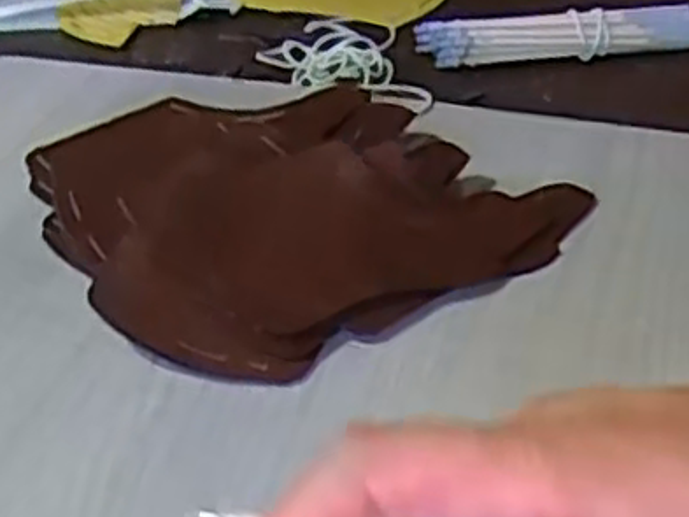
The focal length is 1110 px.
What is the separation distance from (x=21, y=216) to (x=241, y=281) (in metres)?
0.112

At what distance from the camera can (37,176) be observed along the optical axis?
0.451 metres

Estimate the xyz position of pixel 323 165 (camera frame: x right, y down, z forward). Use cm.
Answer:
(-0.8, -3.4, 41.0)

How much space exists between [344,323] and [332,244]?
0.030 m

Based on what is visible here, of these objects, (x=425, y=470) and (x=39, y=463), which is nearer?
(x=425, y=470)

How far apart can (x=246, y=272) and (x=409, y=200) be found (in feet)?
0.245

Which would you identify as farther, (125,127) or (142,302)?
(125,127)

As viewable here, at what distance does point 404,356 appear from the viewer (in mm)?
384

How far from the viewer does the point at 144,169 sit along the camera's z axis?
418 millimetres

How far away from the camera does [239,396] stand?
373 mm

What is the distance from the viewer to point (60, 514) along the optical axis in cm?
33.5

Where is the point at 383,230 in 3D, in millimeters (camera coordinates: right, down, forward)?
(14, -11, 415)

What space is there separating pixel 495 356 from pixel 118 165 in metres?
0.160

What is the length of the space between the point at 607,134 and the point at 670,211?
67 millimetres

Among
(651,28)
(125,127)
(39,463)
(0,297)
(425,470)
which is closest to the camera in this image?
(425,470)

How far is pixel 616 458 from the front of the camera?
0.205m

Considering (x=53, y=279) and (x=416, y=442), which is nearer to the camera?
(x=416, y=442)

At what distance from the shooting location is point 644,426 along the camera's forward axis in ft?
0.686

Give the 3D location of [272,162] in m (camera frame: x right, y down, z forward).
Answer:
(-0.026, -0.035, 0.403)

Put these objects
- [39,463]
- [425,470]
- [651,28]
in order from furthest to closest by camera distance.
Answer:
[651,28], [39,463], [425,470]

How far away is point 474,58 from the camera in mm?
565

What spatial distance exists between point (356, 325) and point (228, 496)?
0.081 metres

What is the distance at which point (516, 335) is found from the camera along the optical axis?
1.283ft
